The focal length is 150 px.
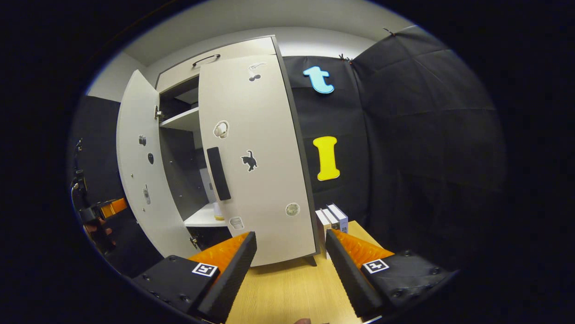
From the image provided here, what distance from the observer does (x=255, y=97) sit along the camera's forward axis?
0.376 metres

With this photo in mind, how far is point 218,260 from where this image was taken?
7.7cm

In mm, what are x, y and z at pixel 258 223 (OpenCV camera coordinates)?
(-85, 204, 397)

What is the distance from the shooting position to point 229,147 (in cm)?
37.0

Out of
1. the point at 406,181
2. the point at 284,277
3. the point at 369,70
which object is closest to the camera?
the point at 284,277

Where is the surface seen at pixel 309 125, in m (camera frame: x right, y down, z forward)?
(0.136, -0.250, 0.868)

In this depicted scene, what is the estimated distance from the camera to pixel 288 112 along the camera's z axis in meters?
0.395

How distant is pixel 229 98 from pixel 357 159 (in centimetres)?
87.0

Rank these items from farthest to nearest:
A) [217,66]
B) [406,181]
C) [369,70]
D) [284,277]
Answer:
[369,70] > [406,181] > [284,277] > [217,66]

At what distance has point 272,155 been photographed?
1.296ft

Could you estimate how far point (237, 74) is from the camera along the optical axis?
360mm

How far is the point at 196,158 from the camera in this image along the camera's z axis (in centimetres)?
67.0

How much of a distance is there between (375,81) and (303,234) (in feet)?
3.520

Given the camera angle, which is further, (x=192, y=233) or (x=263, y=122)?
(x=192, y=233)

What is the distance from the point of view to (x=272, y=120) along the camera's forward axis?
0.389 m

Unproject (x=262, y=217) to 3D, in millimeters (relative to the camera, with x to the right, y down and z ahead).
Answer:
(-72, 181, 399)

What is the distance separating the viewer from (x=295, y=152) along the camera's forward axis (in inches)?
15.93

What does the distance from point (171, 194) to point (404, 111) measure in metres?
1.160

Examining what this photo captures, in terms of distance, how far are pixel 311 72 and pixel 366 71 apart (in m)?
0.414

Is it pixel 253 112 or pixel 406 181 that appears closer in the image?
pixel 253 112

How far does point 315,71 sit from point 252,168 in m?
0.976

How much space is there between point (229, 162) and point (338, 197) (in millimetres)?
772

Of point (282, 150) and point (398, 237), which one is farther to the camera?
point (398, 237)
